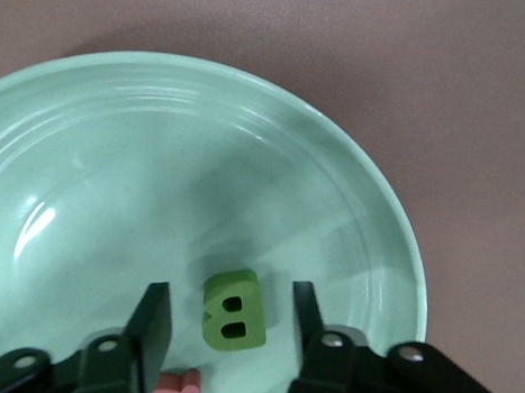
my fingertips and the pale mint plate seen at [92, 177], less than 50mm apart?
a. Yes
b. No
b.
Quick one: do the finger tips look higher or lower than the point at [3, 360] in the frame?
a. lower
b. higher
b.
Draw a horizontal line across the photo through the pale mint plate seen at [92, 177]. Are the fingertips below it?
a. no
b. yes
b.
